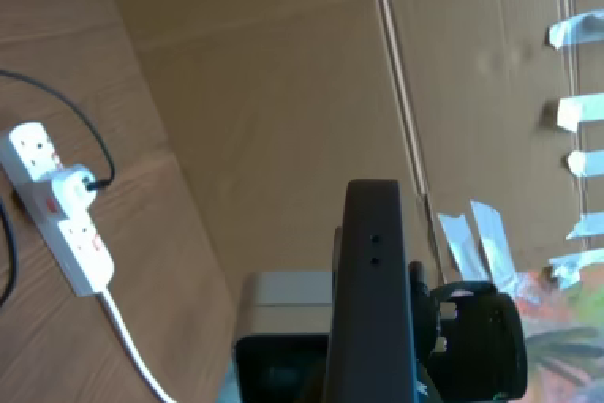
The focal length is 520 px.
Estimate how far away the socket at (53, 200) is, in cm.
58.2
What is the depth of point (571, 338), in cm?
116.2
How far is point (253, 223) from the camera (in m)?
1.021
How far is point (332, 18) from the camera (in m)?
0.867
